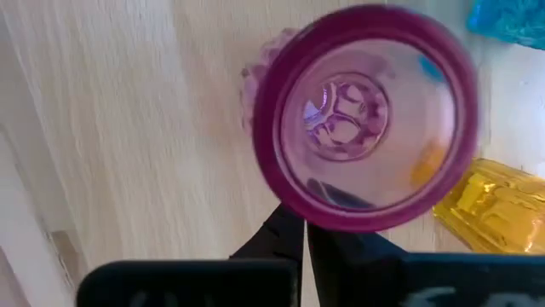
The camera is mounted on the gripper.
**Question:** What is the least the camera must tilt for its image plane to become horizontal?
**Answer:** Roughly 14 deg.

